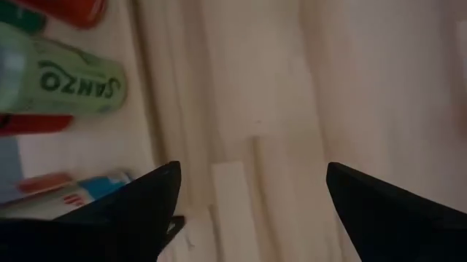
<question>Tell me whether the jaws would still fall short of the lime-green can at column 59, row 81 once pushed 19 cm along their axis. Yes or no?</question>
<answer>no</answer>
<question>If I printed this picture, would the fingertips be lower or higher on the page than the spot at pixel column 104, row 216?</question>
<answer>higher</answer>
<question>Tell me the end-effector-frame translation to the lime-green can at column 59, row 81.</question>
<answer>15.0 cm left / 3.1 cm up / 9.2 cm forward</answer>
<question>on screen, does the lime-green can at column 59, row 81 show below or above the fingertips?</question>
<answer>above</answer>
